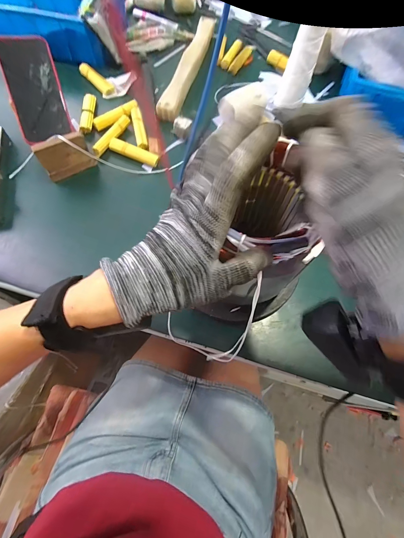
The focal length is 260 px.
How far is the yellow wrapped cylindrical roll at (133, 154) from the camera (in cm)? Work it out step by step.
Endpoints: (109, 142), (158, 162)
True size ≈ 10.0 cm
Size in pixels = √((158 - 109)² + (162 - 142)²) = 53 px
Depth = focal length · true size / size in pixels = 260 · 10.0 / 53 = 49.1 cm
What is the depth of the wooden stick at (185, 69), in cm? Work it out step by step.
Endpoints: (209, 17), (162, 120)
True size ≈ 25.0 cm
Size in pixels = √((209 - 162)² + (120 - 17)²) = 113 px
Depth = focal length · true size / size in pixels = 260 · 25.0 / 113 = 57.5 cm
